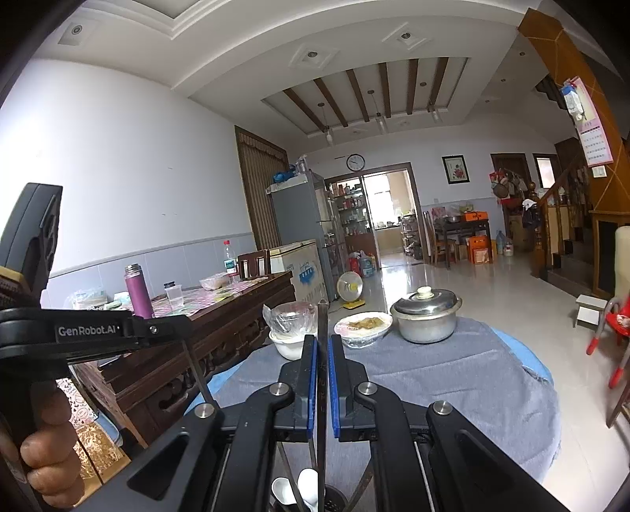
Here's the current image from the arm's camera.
Do you think pixel (264, 184) or pixel (364, 415) is closer to the camera?
pixel (364, 415)

i need the depth for pixel (436, 322)
Answer in centimetres.
58.7

Estimate, in the real 3D scene, the distance from pixel (321, 199) to pixel (364, 415). Answer in centimetres.
350.4

Which object lies further away from the lens, pixel (114, 324) or pixel (230, 115)?
pixel (230, 115)

How far away does pixel (423, 315) sit from the point where this was shot, in centimetres?
59.3

Pixel (321, 199) closer than 490 centimetres to the lens? Answer yes or no.
yes

